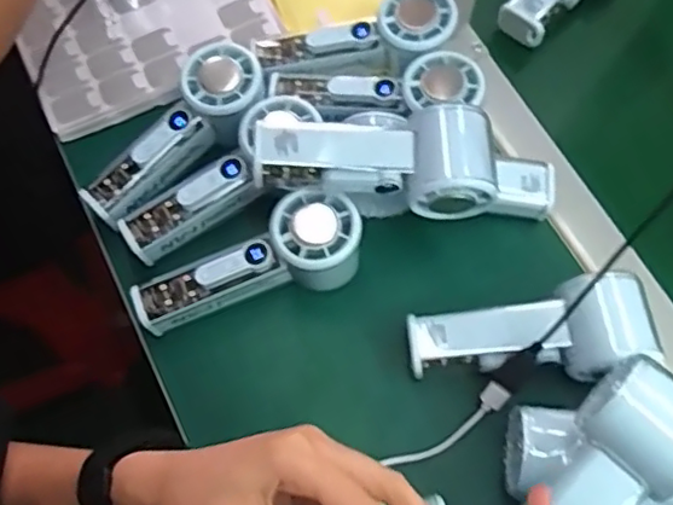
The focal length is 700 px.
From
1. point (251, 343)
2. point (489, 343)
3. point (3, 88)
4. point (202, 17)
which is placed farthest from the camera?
point (3, 88)

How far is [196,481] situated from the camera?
31.1cm

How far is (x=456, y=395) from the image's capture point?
1.503 feet

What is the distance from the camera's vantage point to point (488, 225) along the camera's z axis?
52.1 centimetres

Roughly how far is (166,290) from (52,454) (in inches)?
4.66

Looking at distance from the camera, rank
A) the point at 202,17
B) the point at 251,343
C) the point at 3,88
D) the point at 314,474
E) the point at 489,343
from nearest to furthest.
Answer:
the point at 314,474 < the point at 489,343 < the point at 251,343 < the point at 202,17 < the point at 3,88

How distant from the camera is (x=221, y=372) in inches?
18.70

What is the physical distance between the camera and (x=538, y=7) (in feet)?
1.832

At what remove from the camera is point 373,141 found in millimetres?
435

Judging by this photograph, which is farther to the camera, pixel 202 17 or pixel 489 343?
pixel 202 17

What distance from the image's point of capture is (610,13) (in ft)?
2.789

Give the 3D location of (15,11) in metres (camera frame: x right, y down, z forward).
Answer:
(-0.233, -0.175, 0.505)

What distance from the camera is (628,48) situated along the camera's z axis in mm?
848

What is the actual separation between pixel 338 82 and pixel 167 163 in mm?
136

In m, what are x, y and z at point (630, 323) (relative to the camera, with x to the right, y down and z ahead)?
(0.180, 0.043, 0.427)

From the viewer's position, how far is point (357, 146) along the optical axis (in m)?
0.433

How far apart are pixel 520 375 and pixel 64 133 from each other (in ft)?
1.231

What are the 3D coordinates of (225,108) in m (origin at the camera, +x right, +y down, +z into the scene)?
(-0.077, -0.099, 0.481)

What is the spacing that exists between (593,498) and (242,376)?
233 millimetres

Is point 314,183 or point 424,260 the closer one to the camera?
point 314,183

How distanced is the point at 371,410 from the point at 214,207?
0.174 meters

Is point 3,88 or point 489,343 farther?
point 3,88

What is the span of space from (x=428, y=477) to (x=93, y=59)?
0.404 metres
